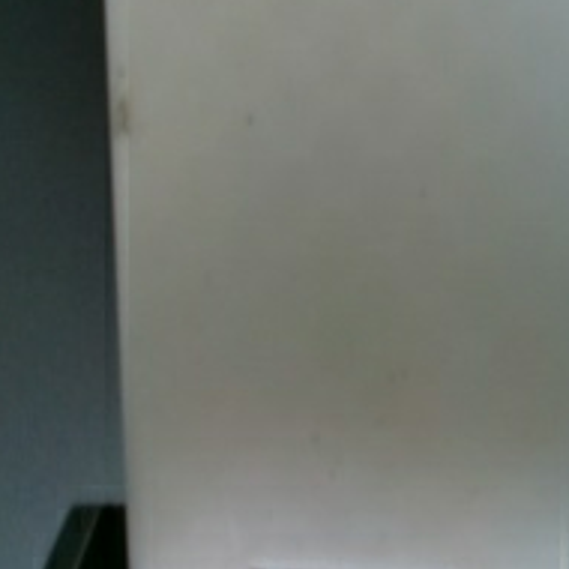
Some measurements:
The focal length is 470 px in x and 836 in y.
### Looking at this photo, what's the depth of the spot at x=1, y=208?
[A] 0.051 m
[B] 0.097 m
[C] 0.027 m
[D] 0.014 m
[B] 0.097 m

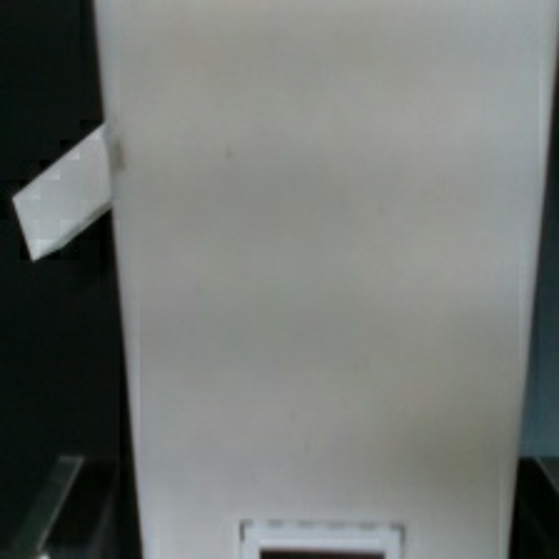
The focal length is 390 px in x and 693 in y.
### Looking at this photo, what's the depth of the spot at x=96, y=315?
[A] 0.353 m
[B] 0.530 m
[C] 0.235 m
[C] 0.235 m

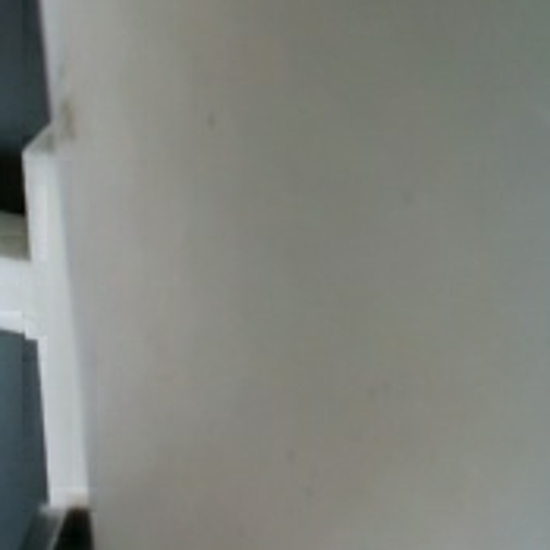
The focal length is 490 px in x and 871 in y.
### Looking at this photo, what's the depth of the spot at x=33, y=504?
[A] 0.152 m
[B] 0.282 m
[B] 0.282 m

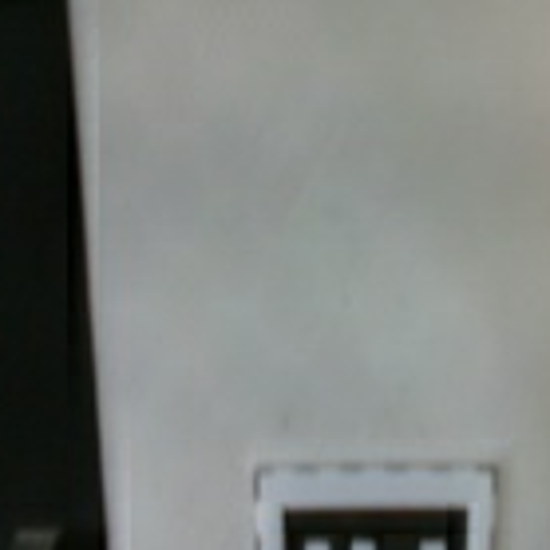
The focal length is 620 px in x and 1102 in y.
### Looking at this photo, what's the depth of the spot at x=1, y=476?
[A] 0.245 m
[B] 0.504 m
[A] 0.245 m

